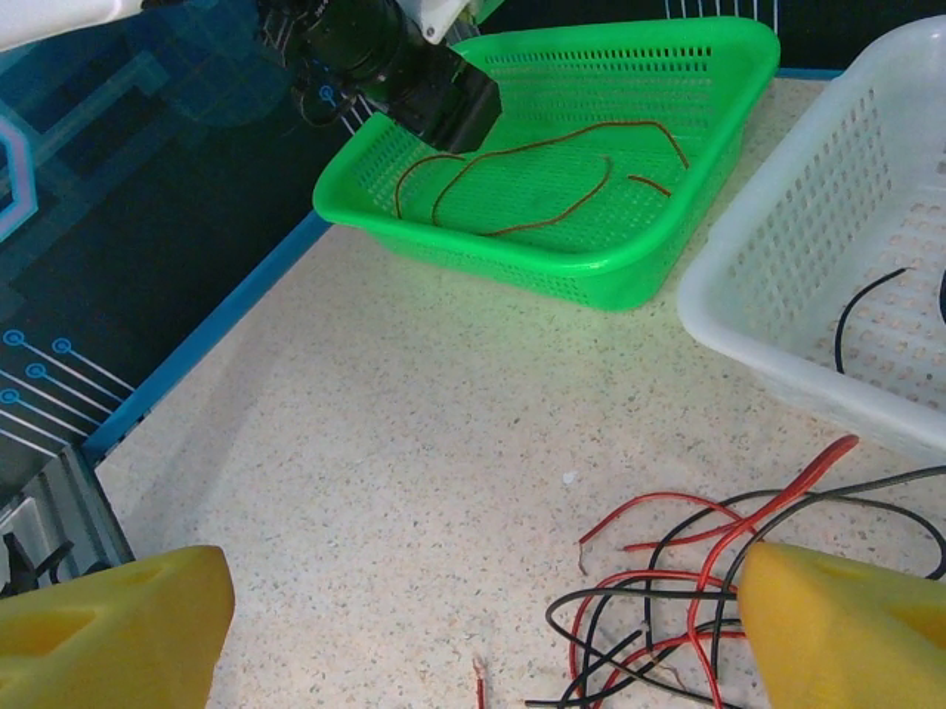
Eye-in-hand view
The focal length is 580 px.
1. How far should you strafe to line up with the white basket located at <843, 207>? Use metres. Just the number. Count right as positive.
0.229
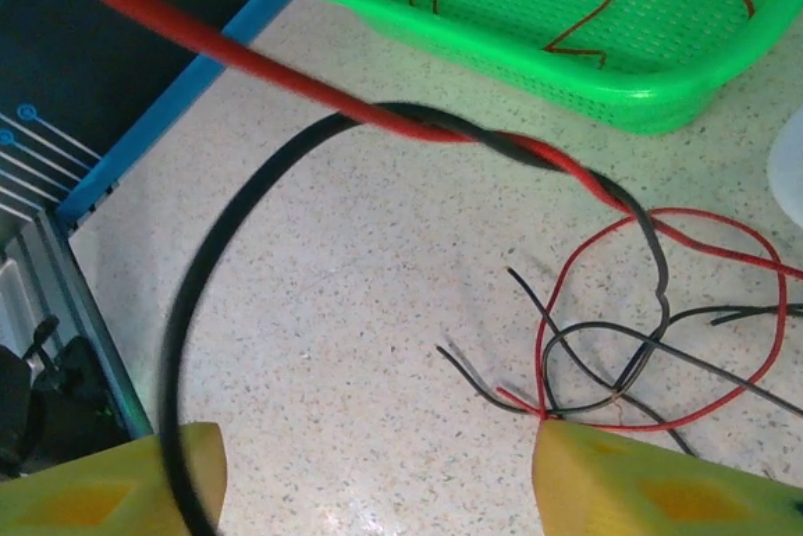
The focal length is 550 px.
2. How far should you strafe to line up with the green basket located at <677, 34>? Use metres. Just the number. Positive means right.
0.207
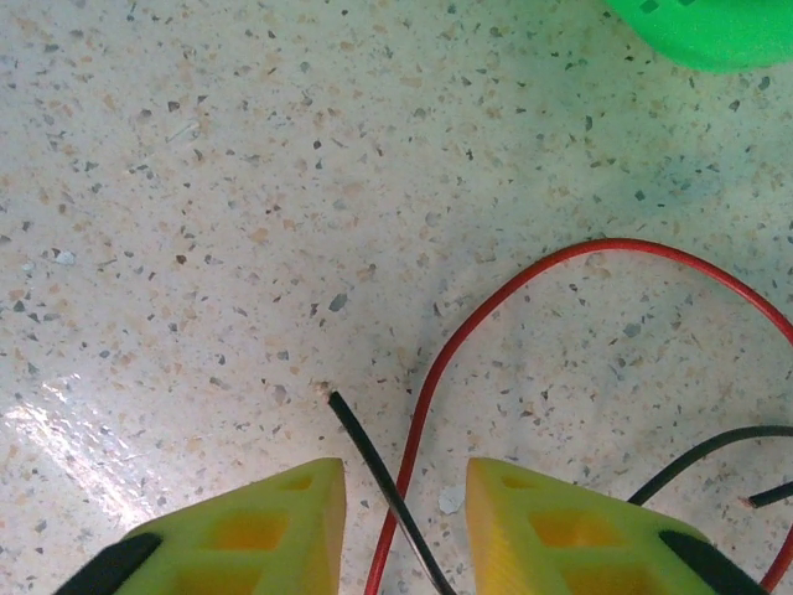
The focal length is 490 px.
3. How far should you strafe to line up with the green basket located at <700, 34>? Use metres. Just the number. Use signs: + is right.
0.070
